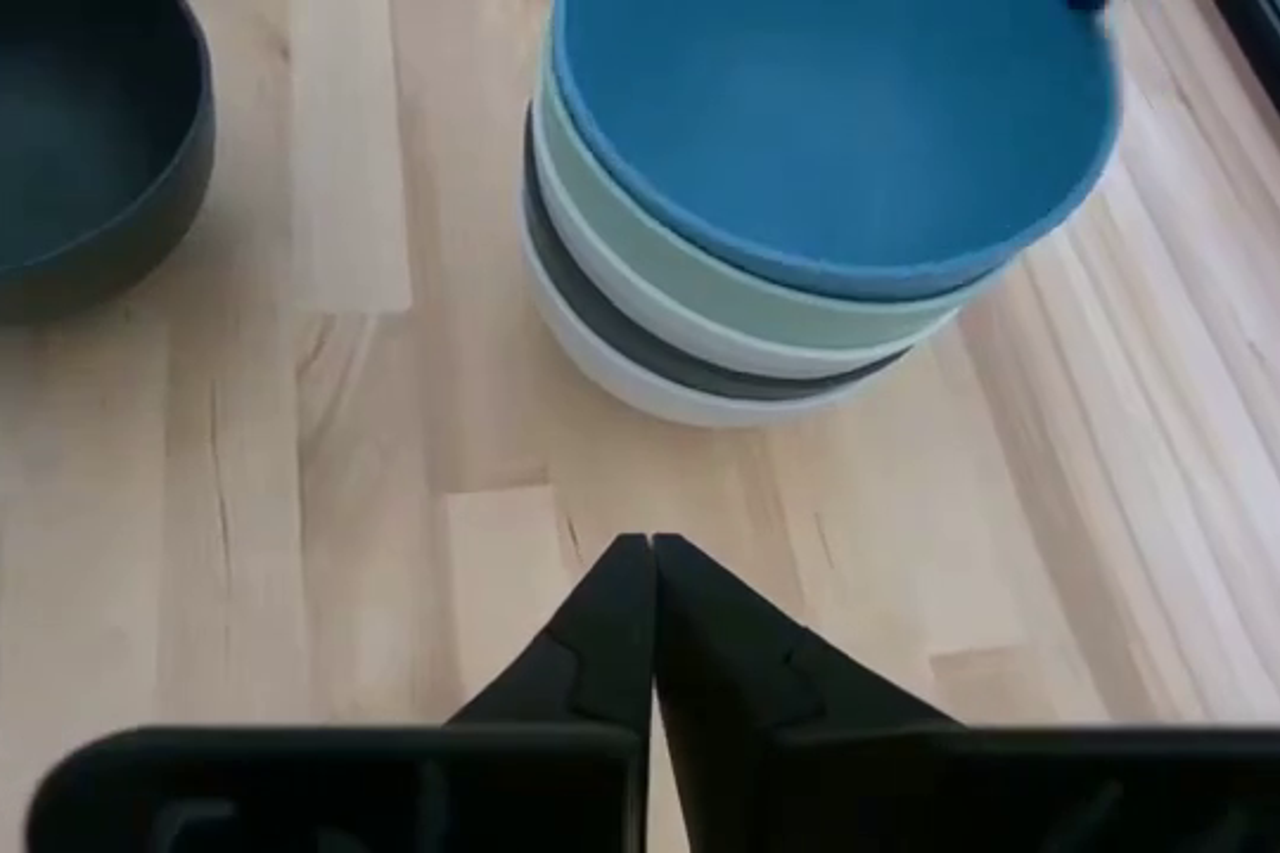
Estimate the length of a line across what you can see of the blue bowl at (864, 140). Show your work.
Real span: about 13.1 cm
Edges: (593, 150), (1110, 150)
Apparent span = 1110 - 593 = 517 px
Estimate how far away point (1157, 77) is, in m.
0.457
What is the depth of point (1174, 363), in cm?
37.5
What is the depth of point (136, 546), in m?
0.258
